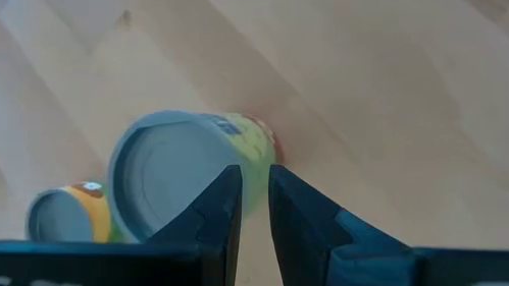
**How far ahead of your fingertips is the can near (176,148), counting only the way the gripper faces?**
0.033 m

**Is the can near (176,148) left or right of the robot hand?**
Left

